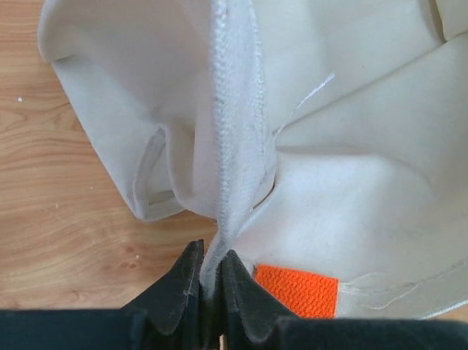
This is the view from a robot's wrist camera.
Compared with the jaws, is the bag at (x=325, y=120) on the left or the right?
Right.

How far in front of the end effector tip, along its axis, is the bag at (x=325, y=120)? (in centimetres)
16.0 centimetres.

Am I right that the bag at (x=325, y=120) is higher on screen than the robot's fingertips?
Yes.

